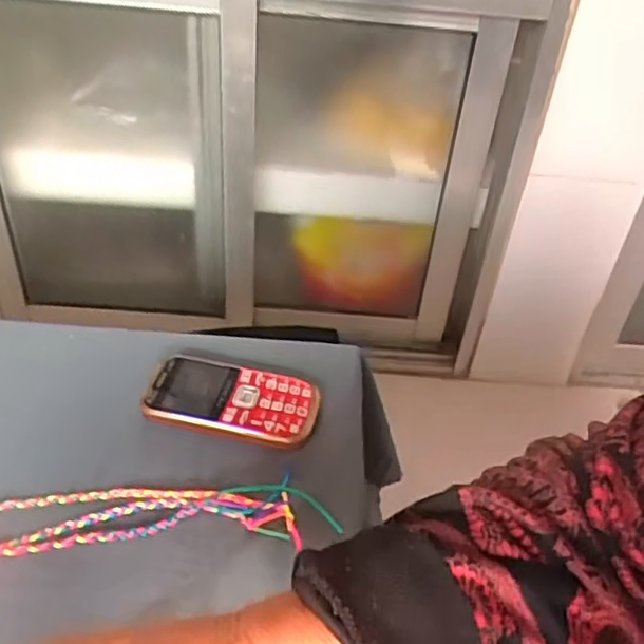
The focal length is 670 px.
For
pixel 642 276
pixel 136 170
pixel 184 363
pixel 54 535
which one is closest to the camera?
pixel 54 535

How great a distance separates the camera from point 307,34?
996 millimetres

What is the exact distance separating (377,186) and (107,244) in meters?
0.46

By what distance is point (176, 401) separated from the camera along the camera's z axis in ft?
1.65

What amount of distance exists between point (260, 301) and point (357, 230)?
22.3 cm

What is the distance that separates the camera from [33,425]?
1.779 ft

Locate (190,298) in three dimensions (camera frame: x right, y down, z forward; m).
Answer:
(-0.235, -0.042, 1.205)

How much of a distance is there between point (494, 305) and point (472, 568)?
1.01 meters

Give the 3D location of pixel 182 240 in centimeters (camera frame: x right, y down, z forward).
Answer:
(-23.4, -13.7, 112.7)

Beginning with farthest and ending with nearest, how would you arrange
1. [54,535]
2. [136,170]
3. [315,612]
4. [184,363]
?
[136,170] > [184,363] > [54,535] > [315,612]

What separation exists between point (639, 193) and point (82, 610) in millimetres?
1084

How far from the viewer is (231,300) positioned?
1217 mm

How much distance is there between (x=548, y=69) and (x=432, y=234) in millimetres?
333

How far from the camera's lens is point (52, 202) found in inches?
41.81

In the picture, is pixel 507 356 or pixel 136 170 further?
pixel 507 356

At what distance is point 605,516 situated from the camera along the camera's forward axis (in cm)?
29.9

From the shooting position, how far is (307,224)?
113.1 centimetres

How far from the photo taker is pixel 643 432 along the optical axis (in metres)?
0.31

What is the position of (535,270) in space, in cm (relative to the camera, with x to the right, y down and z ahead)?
(38.7, -9.3, 122.3)

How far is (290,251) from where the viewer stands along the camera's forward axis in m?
1.17

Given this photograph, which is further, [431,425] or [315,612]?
[431,425]

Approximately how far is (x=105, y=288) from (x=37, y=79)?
0.36 m

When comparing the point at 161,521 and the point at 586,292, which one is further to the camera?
the point at 586,292
